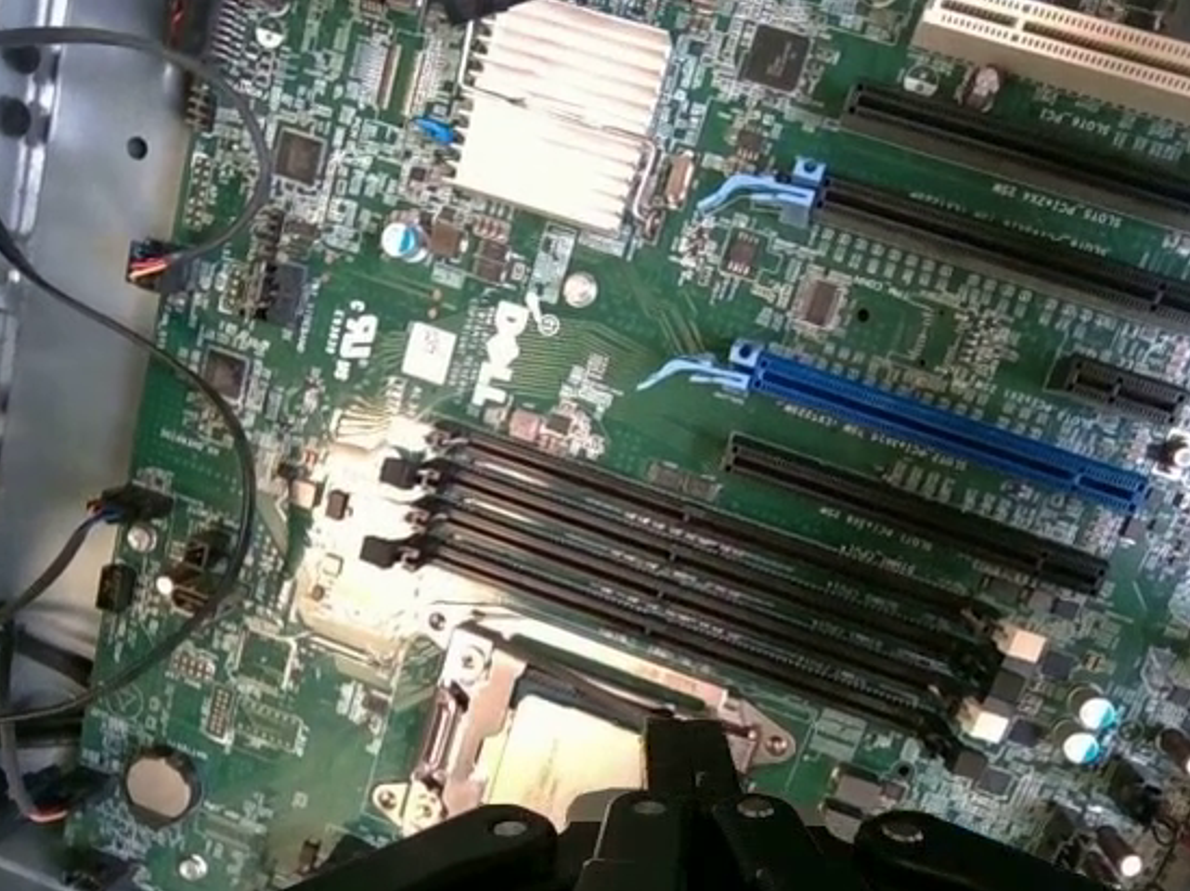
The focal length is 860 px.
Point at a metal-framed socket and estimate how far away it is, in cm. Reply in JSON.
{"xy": [467, 727], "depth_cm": 22.3}
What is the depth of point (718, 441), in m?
0.206
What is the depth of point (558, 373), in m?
0.209
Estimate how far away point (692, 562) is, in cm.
20.9
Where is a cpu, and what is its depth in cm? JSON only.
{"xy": [553, 759], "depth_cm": 22.0}
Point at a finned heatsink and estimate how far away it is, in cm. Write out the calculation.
Location: (553, 133)
Endpoints: (471, 85), (650, 136)
Span in pixels = √((650 - 471)² + (136 - 85)²) = 186 px
Physical span ≈ 4.3 cm
Distance from the camera = focal length · physical span / span in pixels = 860 · 4.3 / 186 = 19.9 cm
